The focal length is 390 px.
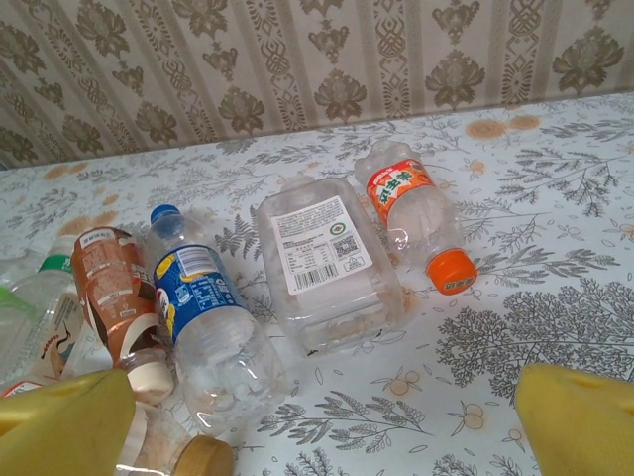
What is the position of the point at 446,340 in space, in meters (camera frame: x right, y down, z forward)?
(0.088, 0.071, 0.268)

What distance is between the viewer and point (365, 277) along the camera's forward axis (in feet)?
0.834

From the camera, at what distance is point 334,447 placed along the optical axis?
9.32 inches

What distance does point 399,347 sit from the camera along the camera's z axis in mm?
272

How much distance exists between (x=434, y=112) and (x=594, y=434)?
48.1 cm

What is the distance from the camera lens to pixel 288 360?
28.4 centimetres

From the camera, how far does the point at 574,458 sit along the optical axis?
0.244 feet

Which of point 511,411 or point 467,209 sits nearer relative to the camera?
point 511,411

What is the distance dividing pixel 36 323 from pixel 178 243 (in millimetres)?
127

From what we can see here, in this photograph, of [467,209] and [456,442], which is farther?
[467,209]

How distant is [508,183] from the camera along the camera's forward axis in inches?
14.07

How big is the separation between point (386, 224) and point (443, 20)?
267 mm

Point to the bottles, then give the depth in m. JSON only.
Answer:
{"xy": [327, 258], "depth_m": 0.276}

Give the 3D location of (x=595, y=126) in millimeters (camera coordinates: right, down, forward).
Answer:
(278, -112, 385)

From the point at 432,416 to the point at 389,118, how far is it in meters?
0.388

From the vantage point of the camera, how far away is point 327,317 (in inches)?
9.75

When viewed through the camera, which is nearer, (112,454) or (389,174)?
(112,454)

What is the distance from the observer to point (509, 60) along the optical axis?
1.448ft
